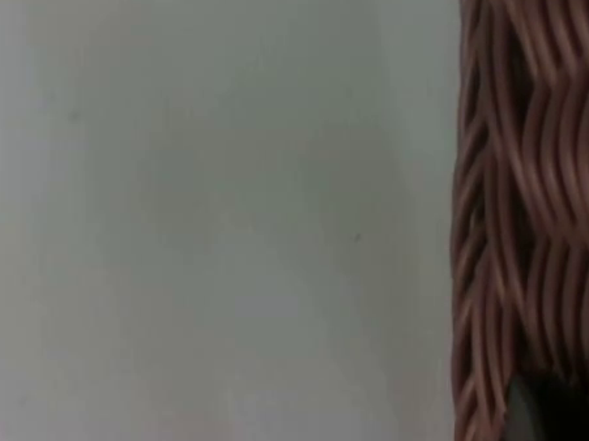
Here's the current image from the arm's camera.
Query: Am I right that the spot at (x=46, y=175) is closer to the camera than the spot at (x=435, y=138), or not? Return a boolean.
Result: true
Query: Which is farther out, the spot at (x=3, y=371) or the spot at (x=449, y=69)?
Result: the spot at (x=449, y=69)
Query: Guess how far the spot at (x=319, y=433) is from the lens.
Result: 23.0 centimetres
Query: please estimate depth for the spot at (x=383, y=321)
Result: 24.0 centimetres
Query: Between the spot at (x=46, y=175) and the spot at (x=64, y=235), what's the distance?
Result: 1.6 centimetres
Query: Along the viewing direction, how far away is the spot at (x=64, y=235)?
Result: 20.0 centimetres
